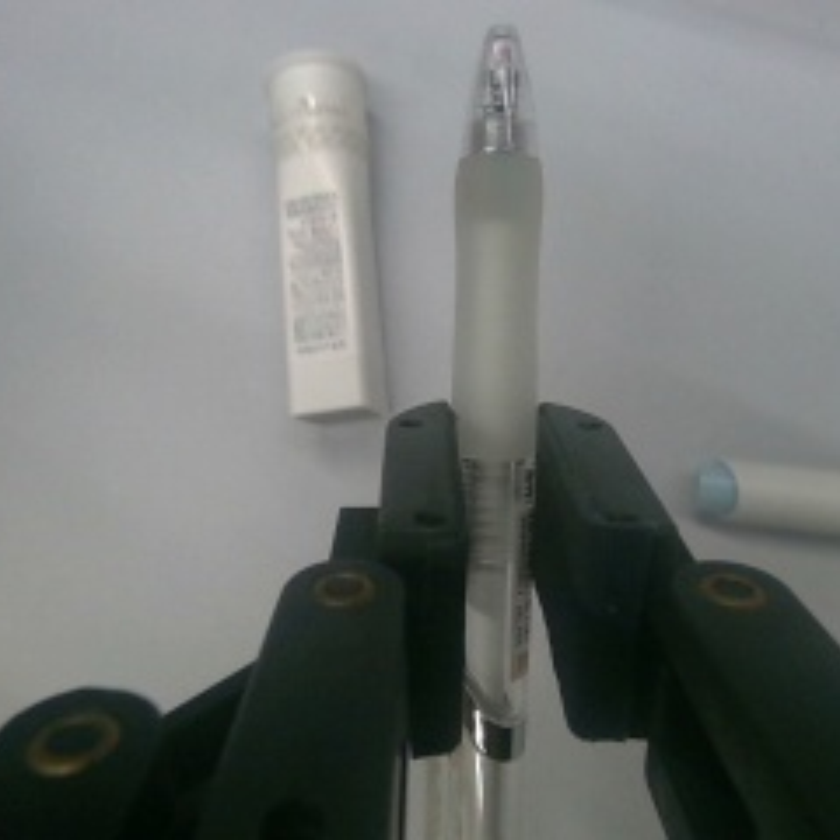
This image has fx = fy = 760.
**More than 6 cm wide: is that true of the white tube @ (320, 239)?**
no

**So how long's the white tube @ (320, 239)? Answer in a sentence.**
Based on the photo, the length of the white tube @ (320, 239) is estimated at 9.1 cm.

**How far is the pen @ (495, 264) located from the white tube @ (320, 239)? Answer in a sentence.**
The distance separating the pen @ (495, 264) and the white tube @ (320, 239) is roughly 10.8 cm.

